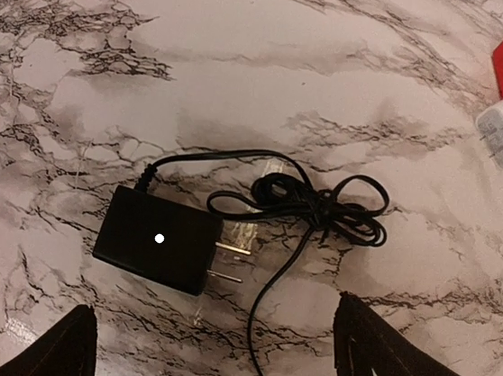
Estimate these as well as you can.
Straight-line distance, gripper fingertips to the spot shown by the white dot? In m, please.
0.043
